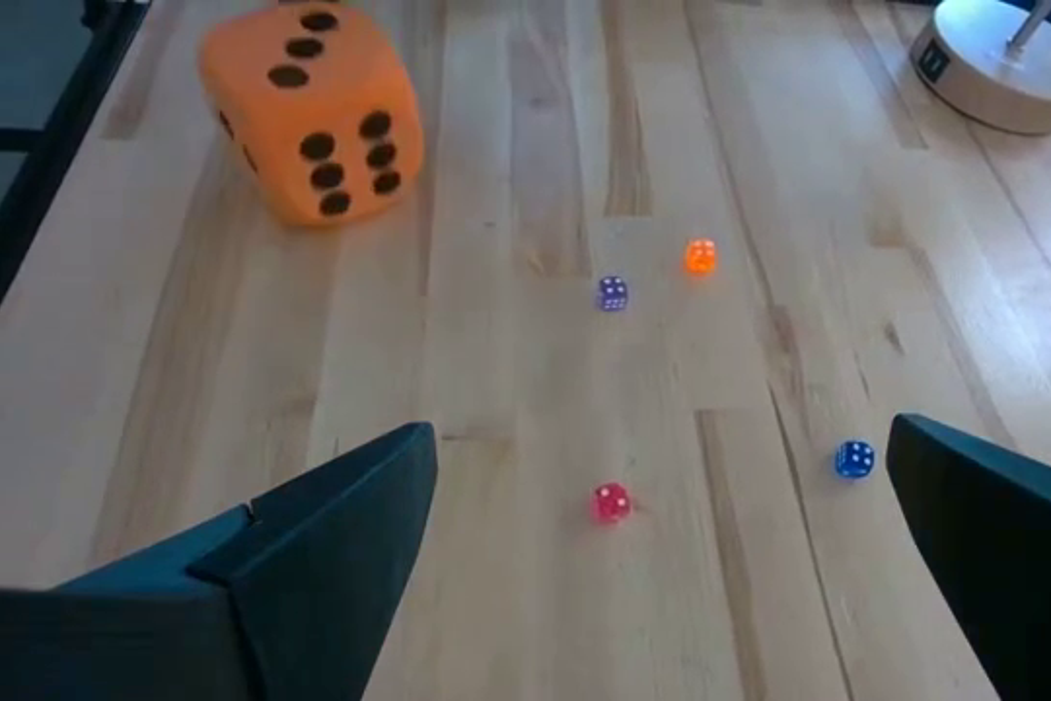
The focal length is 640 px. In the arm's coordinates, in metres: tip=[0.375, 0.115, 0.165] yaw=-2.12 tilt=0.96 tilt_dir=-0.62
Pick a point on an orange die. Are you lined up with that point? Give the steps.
Orange die: pixel (302, 71)
Where the gripper would land if lowered straight down: (598, 633)
Gap right in the image ≈ -0.146 m
Gap up in the image ≈ 0.216 m
Image right, in the arm's axes = (cos(yaw), sin(yaw)) = (cos(-2.12), sin(-2.12)) = (-0.522, -0.853)
Image up, in the arm's axes = (-sin(yaw), cos(yaw)) = (0.853, -0.522)
Move = gap right × image right + gap up × image up = -0.146 × (-0.522, -0.853) + 0.216 × (0.853, -0.522) = (0.260, 0.012) m
New position = tip + move = (0.375, 0.115) + (0.260, 0.012) = (0.635, 0.127) m
Length of the move = √(0.260² + 0.012²) = 0.260 m
Lined up (within 0.02 m)? 0.260 ≥ 0.02, so no
